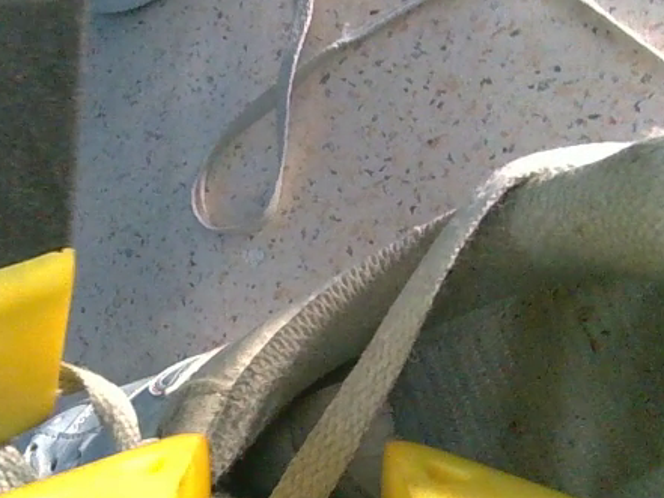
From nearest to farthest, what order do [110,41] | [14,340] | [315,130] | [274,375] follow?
[14,340] < [274,375] < [315,130] < [110,41]

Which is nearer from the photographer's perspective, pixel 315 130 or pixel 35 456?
pixel 35 456

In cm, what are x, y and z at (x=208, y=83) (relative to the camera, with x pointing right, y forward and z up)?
(-5.4, 25.3, 7.2)

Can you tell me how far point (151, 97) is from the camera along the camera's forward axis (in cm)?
26.9

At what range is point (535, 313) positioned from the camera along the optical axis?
151 mm

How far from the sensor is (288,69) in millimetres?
231

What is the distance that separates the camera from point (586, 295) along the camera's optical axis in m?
0.144

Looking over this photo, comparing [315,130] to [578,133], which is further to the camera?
[315,130]

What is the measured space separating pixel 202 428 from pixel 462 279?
0.053 metres

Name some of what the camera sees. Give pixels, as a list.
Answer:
- lace strand (363, 379)

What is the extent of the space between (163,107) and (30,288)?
21.0cm

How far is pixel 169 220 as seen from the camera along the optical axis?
0.829 ft

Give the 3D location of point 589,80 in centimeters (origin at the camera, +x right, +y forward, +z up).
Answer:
(7.6, 17.9, 5.0)

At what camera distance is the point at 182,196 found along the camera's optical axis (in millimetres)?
251

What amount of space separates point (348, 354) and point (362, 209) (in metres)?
0.098

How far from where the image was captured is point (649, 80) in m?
0.172

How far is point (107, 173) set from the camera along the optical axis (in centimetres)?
27.6
